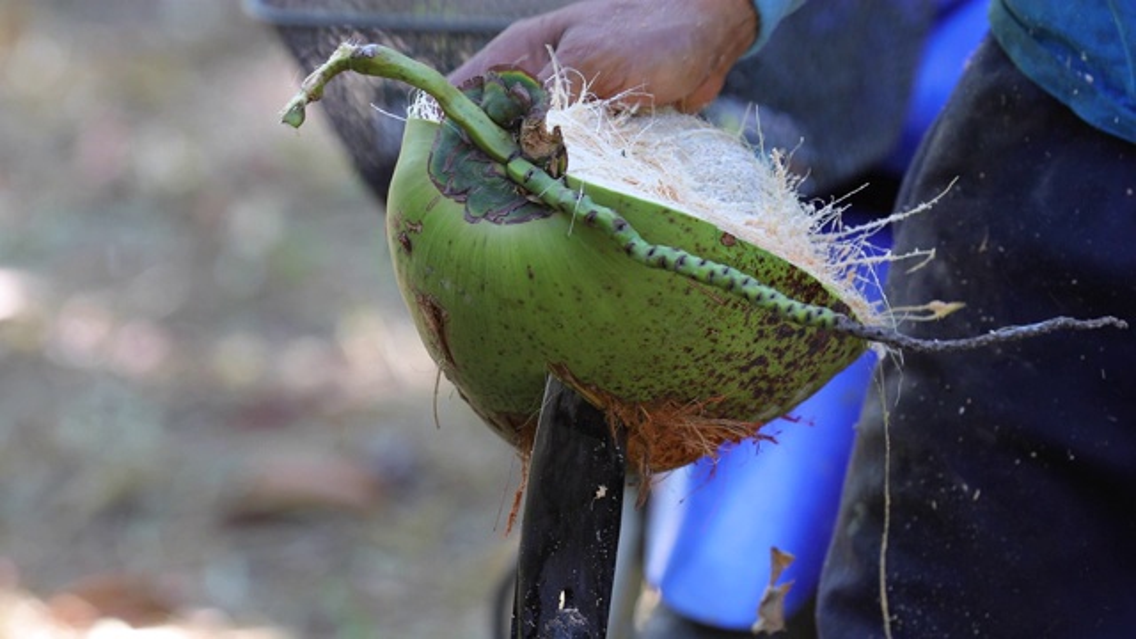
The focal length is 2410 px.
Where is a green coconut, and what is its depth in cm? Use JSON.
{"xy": [611, 265], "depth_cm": 106.6}
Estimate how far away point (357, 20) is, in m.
1.497
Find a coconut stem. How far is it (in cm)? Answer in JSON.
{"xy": [615, 220], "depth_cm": 104.4}
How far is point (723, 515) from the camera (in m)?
1.578
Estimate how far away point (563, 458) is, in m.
1.129
